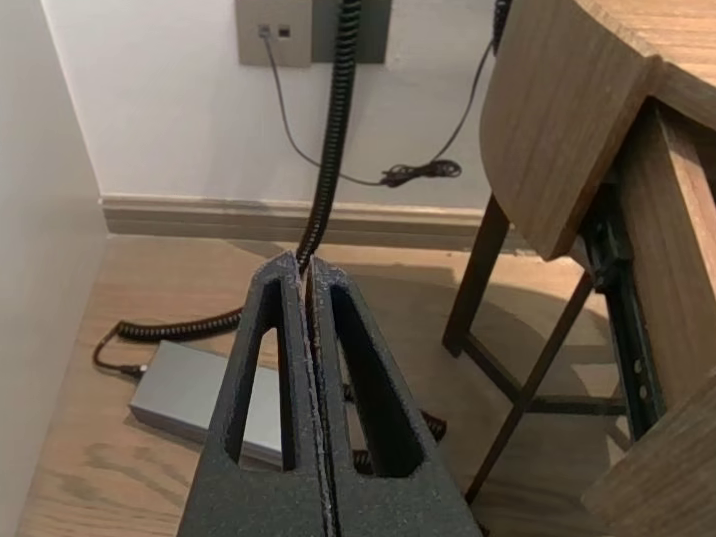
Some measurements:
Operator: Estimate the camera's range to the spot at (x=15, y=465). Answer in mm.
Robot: ~689 millimetres
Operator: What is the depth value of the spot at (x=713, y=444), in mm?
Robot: ~278 millimetres
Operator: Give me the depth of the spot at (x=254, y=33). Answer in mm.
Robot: ~756 millimetres
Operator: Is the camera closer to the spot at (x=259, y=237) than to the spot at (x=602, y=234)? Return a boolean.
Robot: false
